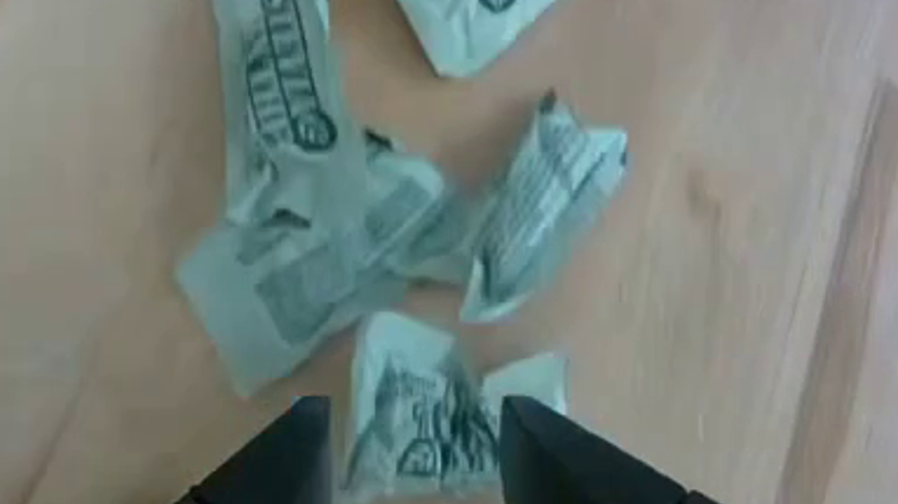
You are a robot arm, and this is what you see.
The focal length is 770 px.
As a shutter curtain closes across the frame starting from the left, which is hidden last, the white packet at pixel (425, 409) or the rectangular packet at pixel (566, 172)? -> The rectangular packet
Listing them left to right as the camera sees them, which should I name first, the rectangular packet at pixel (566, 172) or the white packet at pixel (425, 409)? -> The white packet
